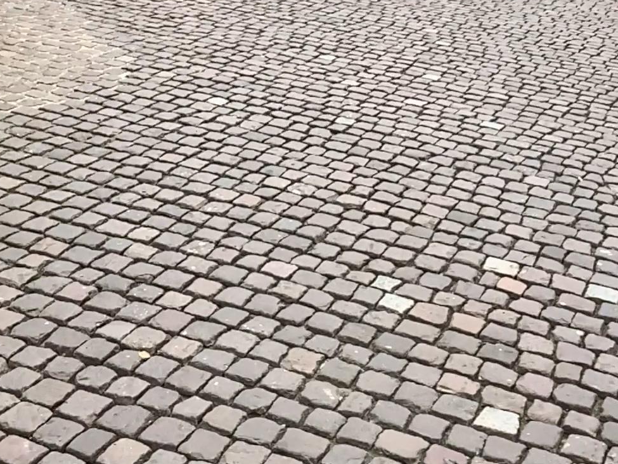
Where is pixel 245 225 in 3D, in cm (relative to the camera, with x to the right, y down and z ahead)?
(-23, -2, 365)

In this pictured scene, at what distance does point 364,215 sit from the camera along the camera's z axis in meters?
3.78

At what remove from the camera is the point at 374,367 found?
9.26ft

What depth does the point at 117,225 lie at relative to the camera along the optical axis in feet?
11.7

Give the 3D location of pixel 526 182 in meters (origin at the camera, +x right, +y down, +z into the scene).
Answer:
(0.91, -0.21, 4.21)

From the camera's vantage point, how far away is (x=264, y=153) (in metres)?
4.27

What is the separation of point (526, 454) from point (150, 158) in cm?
223

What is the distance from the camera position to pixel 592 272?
3514 mm

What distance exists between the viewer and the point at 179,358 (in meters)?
2.78

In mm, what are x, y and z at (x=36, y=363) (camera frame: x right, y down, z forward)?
(-714, 342, 2717)

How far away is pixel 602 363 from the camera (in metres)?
2.94

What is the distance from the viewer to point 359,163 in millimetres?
4237

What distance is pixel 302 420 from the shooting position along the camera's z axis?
256 cm
